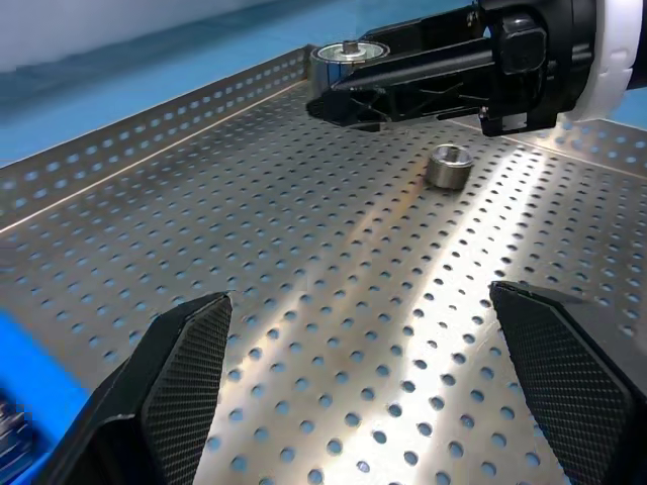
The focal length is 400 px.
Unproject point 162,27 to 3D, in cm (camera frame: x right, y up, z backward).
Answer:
(-24.0, 32.7, -58.4)

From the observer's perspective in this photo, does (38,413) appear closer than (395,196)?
Yes

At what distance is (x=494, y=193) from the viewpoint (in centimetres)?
33.0

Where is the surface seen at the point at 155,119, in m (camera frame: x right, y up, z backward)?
(-0.149, 0.113, -0.349)

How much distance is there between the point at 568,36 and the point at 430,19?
0.067 meters

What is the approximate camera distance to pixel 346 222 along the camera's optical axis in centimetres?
29.2

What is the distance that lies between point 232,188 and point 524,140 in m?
0.286

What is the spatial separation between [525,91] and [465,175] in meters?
0.176

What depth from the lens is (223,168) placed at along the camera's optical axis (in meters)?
0.337

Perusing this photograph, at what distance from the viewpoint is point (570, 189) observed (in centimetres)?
33.6

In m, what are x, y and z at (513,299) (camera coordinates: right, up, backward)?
(0.046, -0.013, -0.096)

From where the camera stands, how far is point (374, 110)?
6.33 inches

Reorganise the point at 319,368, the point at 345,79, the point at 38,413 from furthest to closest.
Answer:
the point at 319,368, the point at 345,79, the point at 38,413

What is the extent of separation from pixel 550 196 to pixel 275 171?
0.229 m

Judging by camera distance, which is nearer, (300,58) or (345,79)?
(345,79)

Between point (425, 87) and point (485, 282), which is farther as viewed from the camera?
point (485, 282)

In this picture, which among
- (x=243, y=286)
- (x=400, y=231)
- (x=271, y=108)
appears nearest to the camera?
(x=243, y=286)

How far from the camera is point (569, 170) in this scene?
359 mm

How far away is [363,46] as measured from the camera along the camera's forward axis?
0.178m

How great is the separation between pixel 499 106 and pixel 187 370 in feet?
0.476

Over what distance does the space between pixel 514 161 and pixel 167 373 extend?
374 millimetres

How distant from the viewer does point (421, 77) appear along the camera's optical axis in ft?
0.488

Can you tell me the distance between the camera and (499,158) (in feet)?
1.205
